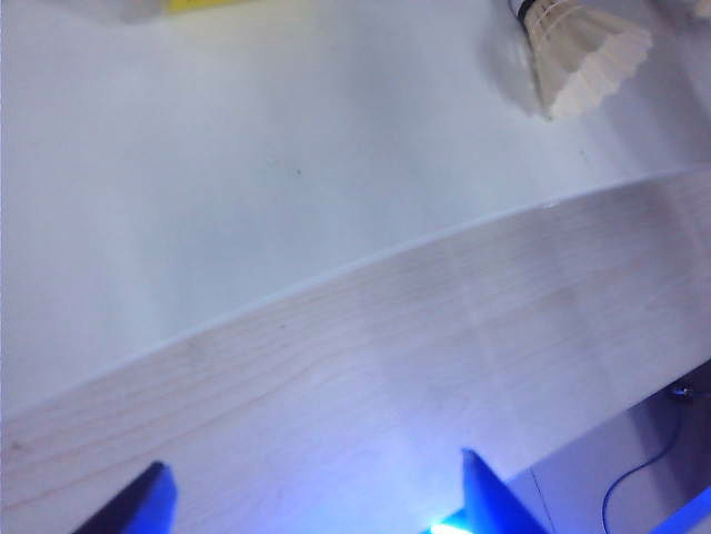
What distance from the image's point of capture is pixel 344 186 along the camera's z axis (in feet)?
0.836

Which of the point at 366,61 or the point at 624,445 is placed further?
the point at 624,445

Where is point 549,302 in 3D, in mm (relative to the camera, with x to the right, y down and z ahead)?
(131, 24, 359)

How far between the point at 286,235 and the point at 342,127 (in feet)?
0.219

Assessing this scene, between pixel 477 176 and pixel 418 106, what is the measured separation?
5.1cm

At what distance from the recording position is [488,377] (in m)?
0.329

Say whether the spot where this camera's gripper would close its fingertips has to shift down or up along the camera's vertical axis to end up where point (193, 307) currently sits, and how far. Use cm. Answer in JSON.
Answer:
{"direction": "up", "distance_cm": 2.1}

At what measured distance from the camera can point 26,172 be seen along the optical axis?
20.5cm

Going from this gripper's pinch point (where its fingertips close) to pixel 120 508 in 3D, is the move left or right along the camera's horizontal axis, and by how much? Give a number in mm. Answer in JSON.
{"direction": "left", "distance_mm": 30}

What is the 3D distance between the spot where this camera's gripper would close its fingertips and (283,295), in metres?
0.144

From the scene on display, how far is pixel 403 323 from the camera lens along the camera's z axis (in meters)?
0.316

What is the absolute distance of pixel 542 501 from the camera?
1.123 metres

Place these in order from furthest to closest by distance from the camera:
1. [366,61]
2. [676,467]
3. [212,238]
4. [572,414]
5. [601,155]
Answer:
1. [676,467]
2. [572,414]
3. [601,155]
4. [366,61]
5. [212,238]

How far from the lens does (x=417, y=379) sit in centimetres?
31.2

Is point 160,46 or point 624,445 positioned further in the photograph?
point 624,445

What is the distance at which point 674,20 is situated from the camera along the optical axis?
14.99 inches

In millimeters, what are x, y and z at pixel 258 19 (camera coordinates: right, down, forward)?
(-54, -126, 257)

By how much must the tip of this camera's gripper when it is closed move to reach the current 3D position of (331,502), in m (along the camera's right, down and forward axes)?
(-0.009, 0.091, 0.184)

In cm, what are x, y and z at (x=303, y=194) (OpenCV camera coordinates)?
(-3.0, -3.6, 24.6)

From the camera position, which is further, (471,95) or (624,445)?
(624,445)

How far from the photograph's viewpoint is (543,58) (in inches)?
11.60

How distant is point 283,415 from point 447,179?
6.23 inches

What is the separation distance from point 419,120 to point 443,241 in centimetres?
9.0

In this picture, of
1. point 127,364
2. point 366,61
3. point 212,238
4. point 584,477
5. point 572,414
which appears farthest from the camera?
point 584,477

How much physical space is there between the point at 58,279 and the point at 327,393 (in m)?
0.149

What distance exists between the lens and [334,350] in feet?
0.972

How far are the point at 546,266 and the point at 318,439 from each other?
20.2cm
